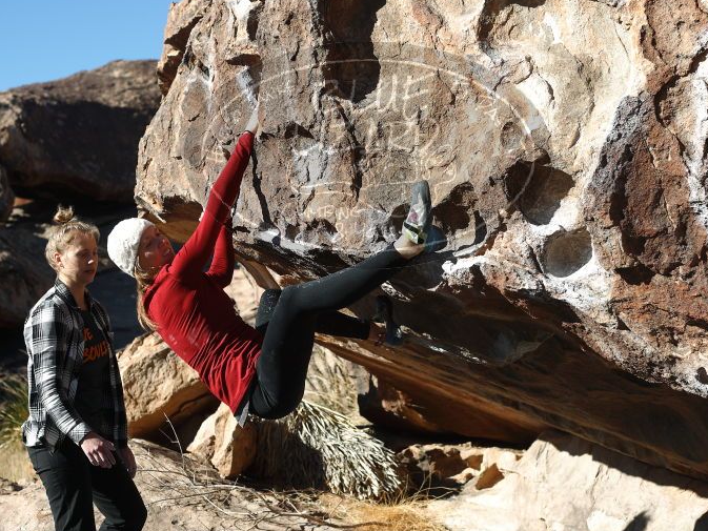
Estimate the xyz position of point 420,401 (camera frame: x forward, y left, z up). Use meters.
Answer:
(6.31, -0.43, -0.89)

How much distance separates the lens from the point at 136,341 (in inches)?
268

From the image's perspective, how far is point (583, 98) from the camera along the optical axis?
131 inches

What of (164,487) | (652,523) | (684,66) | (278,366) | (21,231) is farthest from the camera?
(21,231)

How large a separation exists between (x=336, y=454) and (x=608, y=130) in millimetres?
3599

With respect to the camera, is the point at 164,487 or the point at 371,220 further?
the point at 164,487

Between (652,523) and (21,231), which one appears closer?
(652,523)

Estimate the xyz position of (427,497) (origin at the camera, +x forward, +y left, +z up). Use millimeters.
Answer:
(5968, -455, -1437)

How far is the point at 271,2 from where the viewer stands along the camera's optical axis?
393 cm

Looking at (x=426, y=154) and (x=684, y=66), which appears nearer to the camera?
(x=684, y=66)

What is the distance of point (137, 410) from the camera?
21.1 feet

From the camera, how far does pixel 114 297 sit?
1119 cm

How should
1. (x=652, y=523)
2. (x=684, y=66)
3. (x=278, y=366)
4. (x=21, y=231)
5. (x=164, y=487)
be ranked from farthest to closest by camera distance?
(x=21, y=231) > (x=164, y=487) > (x=652, y=523) > (x=278, y=366) > (x=684, y=66)

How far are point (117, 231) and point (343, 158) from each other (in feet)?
3.04

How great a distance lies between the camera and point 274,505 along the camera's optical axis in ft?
18.9

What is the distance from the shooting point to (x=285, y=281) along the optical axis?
4975 millimetres

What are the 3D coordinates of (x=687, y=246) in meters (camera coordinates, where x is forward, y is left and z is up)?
(3.17, -1.10, 0.06)

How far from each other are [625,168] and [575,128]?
243 millimetres

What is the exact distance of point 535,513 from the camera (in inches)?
205

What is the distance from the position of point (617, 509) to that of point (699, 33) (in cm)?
267

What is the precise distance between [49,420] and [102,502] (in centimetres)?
43

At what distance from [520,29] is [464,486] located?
3408 mm

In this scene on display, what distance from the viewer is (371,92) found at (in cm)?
382
